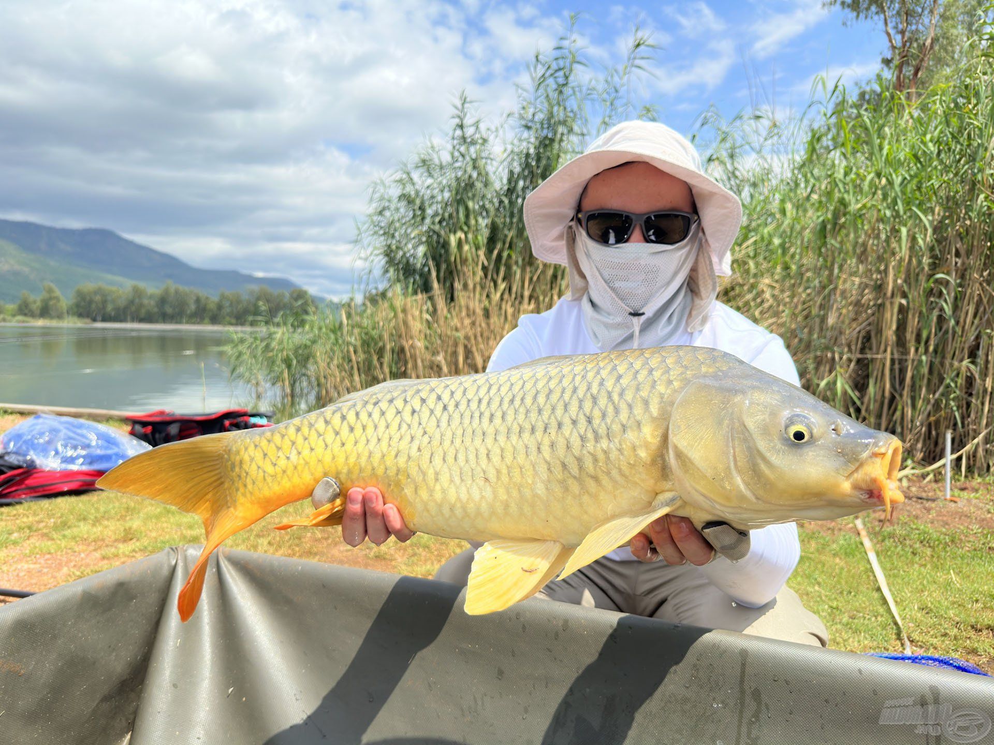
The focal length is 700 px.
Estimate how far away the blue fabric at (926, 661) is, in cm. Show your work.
Edge pixels: (863, 653), (988, 674)
True size ≈ 23.2 cm
Size in the image = √((988 - 863)² + (674 - 653)²) = 127 px
Distance from the camera = focal length × true size / size in the image = 700 × 23.2 / 127 = 127.9 cm
